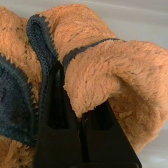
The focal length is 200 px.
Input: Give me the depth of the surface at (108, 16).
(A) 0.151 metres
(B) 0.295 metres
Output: A
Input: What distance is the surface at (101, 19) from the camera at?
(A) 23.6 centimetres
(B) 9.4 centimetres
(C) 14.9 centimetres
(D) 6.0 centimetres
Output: C
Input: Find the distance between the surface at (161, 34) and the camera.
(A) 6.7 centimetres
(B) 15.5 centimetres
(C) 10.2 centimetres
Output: B
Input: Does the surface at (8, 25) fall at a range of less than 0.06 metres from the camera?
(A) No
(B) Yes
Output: A
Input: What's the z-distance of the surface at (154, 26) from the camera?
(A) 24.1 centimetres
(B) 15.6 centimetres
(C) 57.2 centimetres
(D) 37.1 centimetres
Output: B
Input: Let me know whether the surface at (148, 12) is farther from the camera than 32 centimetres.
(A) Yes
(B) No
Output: B
